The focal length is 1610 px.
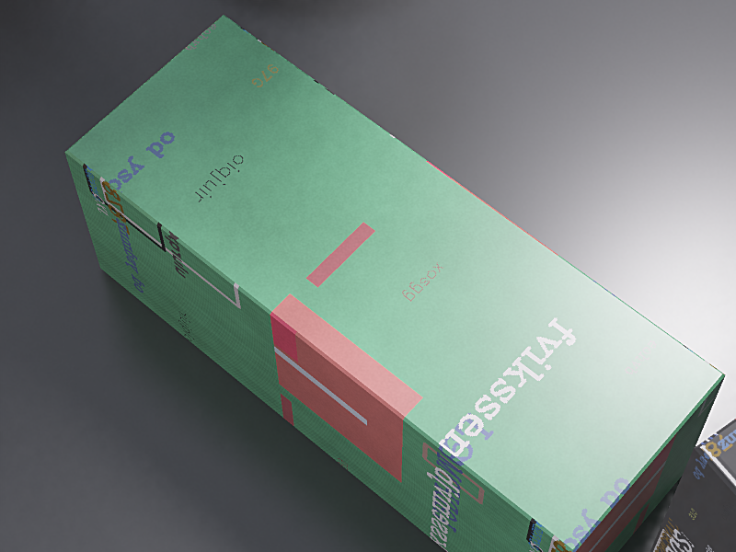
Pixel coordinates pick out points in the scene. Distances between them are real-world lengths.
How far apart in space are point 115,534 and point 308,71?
0.618 ft

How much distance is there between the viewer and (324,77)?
0.593m

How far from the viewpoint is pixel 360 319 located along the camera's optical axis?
1.513 feet

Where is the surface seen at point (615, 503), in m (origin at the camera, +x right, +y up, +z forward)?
(0.067, -0.061, 0.434)

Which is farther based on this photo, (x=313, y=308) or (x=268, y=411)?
(x=268, y=411)

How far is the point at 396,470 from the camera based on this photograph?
48.1 cm

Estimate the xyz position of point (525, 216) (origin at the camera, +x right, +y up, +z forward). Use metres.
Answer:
(0.055, 0.021, 0.563)

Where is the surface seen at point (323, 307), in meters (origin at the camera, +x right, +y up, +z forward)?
(-0.013, -0.009, 0.463)

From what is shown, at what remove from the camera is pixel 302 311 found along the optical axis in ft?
1.517

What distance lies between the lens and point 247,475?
516 millimetres

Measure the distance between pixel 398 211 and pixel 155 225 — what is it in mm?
73

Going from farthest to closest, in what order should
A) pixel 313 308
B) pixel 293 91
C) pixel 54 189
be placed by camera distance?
pixel 54 189 > pixel 293 91 > pixel 313 308

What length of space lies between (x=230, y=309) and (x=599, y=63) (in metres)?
0.190

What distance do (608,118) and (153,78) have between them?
0.173 m

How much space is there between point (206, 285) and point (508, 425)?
103 mm

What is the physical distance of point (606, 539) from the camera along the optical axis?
46.3cm

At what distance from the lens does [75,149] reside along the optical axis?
49.0 cm

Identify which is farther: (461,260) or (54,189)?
(54,189)

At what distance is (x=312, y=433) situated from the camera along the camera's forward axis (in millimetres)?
515

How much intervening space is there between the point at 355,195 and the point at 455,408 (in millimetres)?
75

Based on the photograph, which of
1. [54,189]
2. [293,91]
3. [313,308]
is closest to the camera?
[313,308]

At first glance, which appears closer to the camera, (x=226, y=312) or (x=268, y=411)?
(x=226, y=312)

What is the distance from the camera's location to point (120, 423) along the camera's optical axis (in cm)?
52.6
